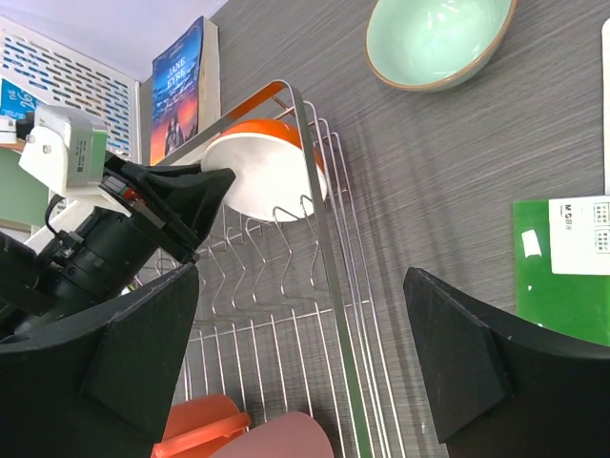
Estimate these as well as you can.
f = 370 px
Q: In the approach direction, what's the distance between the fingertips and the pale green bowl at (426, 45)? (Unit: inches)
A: roughly 10.1 in
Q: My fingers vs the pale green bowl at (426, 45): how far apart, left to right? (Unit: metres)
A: 0.109 m to the right
